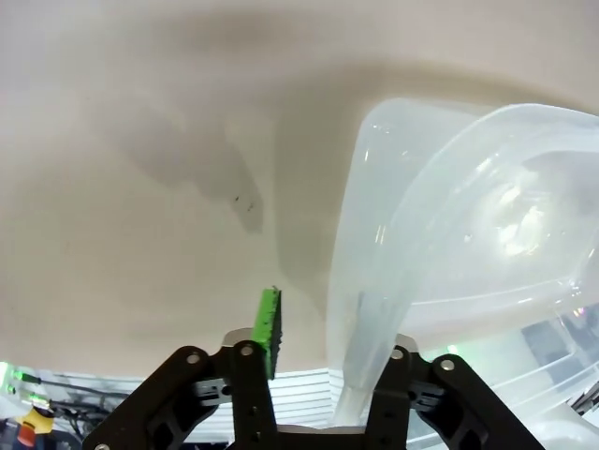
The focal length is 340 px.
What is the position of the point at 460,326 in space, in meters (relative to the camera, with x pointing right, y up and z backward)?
(0.132, -0.079, -0.251)

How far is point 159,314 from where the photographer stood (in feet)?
0.65

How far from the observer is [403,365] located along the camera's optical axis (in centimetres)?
10.1

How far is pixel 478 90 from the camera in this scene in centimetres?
14.9

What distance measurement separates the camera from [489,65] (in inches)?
5.58

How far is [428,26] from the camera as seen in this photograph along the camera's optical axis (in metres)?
0.13

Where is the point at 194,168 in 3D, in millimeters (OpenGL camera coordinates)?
(-49, 29, -152)

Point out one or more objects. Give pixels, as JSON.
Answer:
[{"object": "clear tub", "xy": [369, 348]}]

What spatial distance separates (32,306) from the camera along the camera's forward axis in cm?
18.0

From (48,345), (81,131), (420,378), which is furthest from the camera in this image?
(48,345)

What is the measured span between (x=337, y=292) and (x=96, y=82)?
0.580 feet

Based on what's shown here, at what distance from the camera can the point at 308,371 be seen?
0.851 ft

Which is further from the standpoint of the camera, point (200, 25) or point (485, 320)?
point (485, 320)

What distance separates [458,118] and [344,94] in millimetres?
64

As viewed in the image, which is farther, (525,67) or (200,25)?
(525,67)

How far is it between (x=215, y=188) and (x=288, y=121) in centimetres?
4.7

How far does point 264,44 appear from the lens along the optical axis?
12.6cm

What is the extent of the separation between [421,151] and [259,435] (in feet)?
0.49
